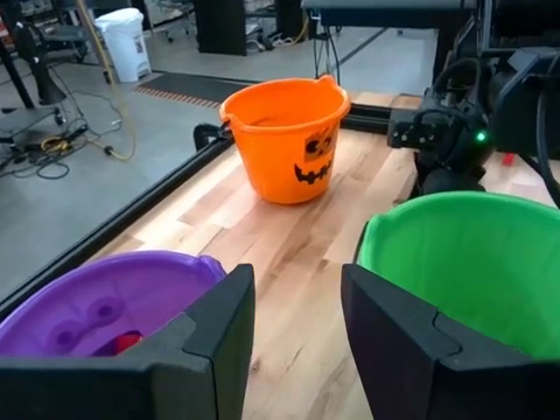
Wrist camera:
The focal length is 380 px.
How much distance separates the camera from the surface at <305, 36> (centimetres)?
433.8 cm or so.
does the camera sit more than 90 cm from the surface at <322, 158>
nope
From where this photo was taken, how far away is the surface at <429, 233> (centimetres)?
The camera is 32.0 cm from the surface at <429, 233>.
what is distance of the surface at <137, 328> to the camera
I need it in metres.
Roughly 0.305 m.
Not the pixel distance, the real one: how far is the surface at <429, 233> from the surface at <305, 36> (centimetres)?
Estimated: 449.0 cm.
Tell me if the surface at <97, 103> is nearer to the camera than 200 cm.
nope
